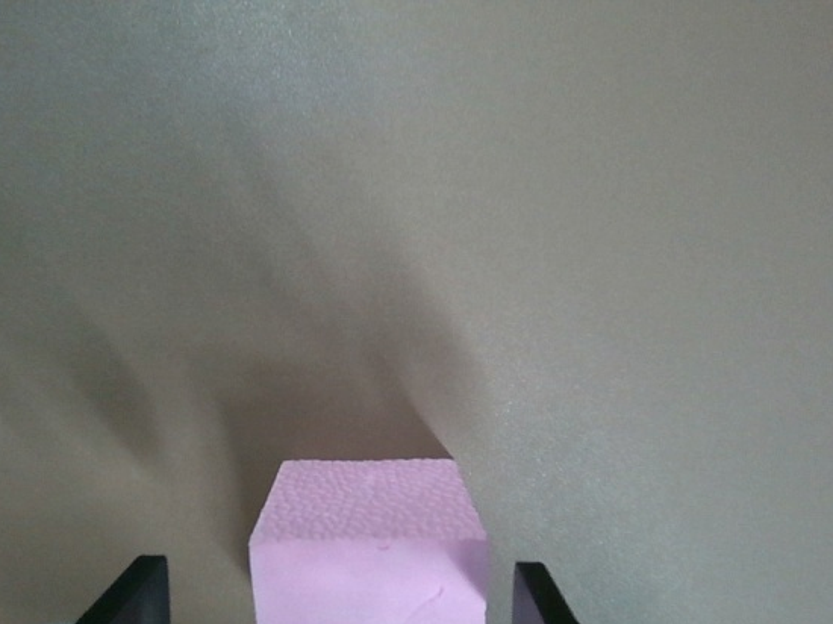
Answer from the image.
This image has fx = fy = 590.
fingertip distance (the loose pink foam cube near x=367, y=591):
19 millimeters
